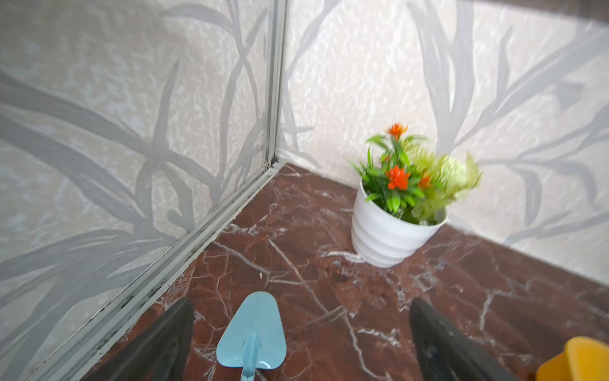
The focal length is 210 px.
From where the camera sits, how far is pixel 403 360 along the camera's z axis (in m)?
0.261

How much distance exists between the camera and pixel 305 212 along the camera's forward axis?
0.426 metres

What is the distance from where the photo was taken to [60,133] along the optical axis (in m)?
0.200

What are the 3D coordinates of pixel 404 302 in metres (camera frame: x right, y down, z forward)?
(0.151, 0.158, 0.318)

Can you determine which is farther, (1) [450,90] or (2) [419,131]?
(2) [419,131]

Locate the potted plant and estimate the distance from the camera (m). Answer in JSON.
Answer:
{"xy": [411, 184], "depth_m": 0.272}

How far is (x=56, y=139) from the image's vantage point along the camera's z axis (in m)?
0.198

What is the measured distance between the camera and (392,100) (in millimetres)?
430

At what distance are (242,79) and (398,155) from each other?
316mm

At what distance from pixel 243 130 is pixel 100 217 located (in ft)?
0.931

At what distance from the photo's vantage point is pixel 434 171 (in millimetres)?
274

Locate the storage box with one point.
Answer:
(578, 361)

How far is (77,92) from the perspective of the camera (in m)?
0.201

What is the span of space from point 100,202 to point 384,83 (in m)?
0.482

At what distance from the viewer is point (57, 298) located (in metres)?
0.238

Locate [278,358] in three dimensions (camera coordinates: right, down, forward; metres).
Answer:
(-0.026, 0.166, 0.224)

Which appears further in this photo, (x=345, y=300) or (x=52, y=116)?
(x=345, y=300)

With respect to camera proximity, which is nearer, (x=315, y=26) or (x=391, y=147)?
(x=391, y=147)

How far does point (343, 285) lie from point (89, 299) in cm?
33.7

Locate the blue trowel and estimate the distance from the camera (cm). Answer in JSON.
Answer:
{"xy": [252, 332], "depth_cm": 23.5}
